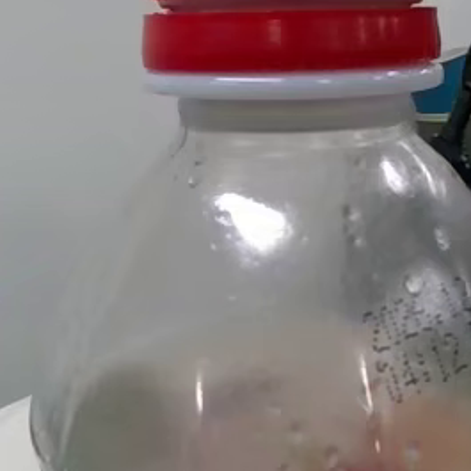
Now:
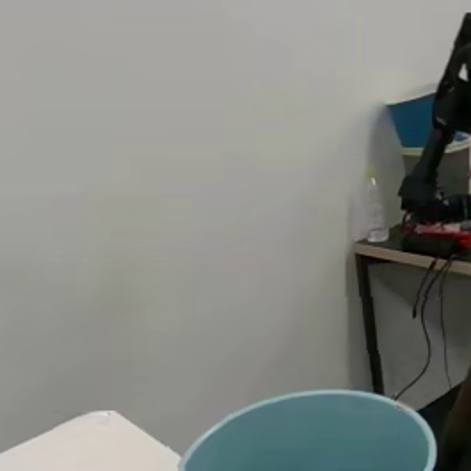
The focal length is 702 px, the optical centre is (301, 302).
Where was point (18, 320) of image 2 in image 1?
[44, 271]
